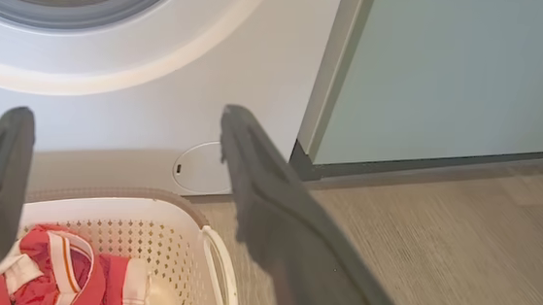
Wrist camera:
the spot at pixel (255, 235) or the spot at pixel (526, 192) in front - The spot at pixel (255, 235).
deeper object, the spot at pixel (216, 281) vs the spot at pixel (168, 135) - The spot at pixel (168, 135).
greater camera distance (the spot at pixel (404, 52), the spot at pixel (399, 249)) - The spot at pixel (399, 249).
